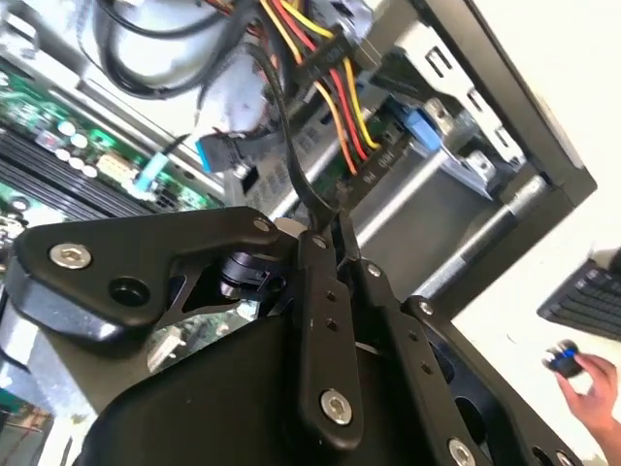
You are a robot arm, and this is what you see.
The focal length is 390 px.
1. Point (111, 102) and point (523, 213): which one is nearer to the camera? Tell me briefly.
Should be point (523, 213).
2. Estimate, in the real 3D scene, the distance from point (615, 238) to point (507, 153). Tell me briefly.
About 61.6 cm, straight-line.
3. Is point (57, 193) nearer to the camera than point (615, 238), or the other way round? Tell me briefly.
Point (57, 193) is in front.
